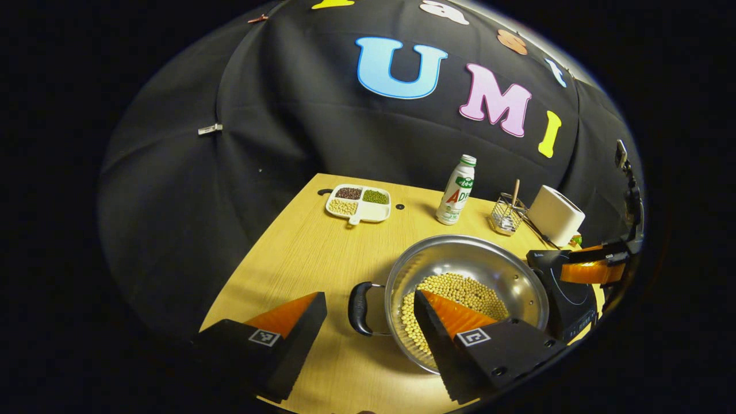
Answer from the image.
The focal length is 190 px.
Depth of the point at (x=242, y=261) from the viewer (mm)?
255
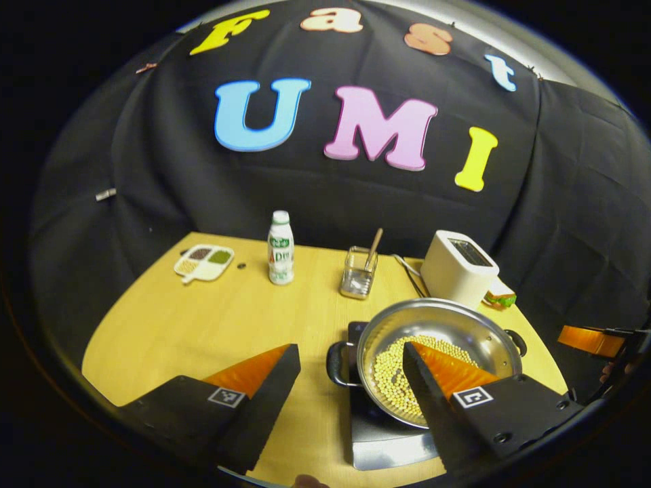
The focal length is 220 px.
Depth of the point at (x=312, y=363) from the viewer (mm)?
340
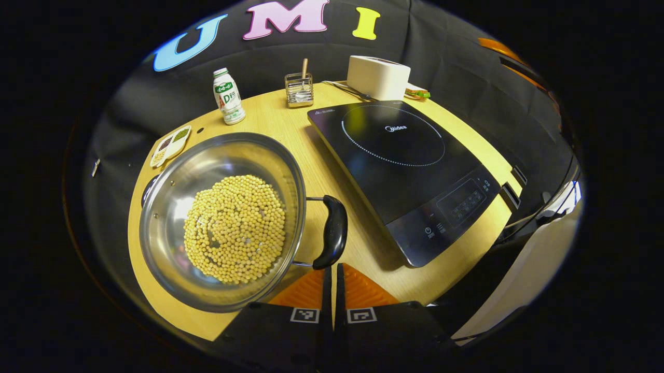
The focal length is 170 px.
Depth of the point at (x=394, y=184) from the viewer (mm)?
201
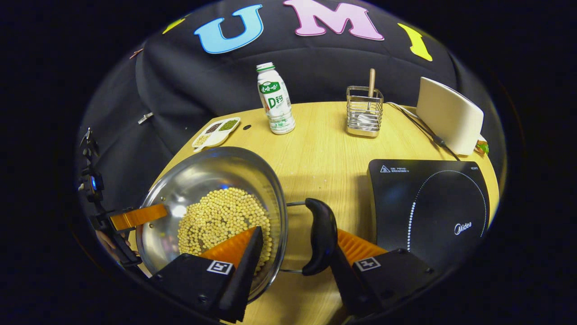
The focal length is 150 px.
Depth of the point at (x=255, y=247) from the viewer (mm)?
104
